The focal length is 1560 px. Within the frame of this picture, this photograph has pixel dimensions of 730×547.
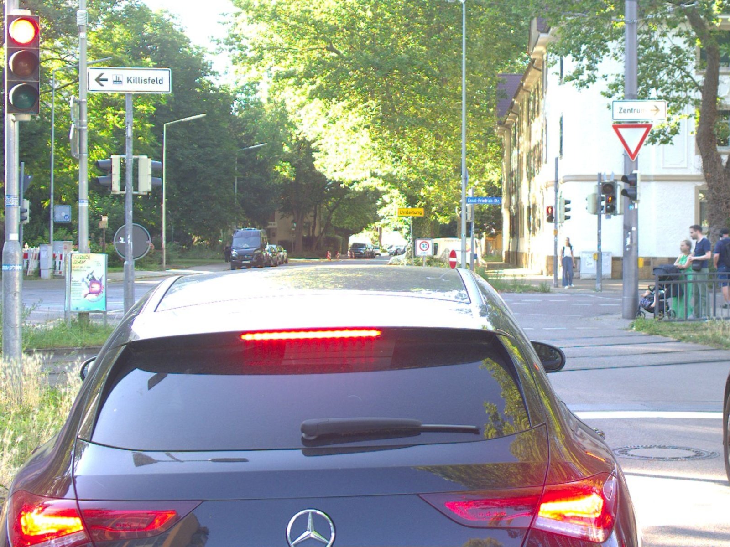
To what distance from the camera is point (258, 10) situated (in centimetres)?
6626

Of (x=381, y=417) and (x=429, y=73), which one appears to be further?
(x=429, y=73)

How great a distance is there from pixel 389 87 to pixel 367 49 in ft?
7.49

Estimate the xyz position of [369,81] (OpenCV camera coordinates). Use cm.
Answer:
(17, -753, 6180)

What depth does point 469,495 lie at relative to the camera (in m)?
3.70

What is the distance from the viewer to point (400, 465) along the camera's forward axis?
385 centimetres

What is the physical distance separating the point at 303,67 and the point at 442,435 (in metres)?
64.3

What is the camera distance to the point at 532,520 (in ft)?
11.9

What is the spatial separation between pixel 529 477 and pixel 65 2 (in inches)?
2483

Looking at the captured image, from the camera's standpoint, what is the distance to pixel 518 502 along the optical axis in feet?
12.3

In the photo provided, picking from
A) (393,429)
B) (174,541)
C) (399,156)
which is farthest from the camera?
(399,156)

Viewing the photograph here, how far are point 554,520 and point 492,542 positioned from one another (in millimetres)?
181

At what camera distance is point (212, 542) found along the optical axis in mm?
3571

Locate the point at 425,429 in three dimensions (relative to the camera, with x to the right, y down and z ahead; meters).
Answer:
(0.15, 0.38, 3.81)

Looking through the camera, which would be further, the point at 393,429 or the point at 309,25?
the point at 309,25

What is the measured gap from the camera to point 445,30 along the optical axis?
65697 millimetres

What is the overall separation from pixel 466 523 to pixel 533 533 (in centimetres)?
16

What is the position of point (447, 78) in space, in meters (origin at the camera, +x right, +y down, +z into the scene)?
(3.38, -7.95, 63.95)

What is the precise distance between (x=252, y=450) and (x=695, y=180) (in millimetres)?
55688

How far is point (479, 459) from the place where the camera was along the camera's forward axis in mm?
3838

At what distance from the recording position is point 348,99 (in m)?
69.6

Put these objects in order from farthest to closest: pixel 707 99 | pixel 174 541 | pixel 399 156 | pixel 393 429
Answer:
pixel 399 156 > pixel 707 99 > pixel 393 429 > pixel 174 541
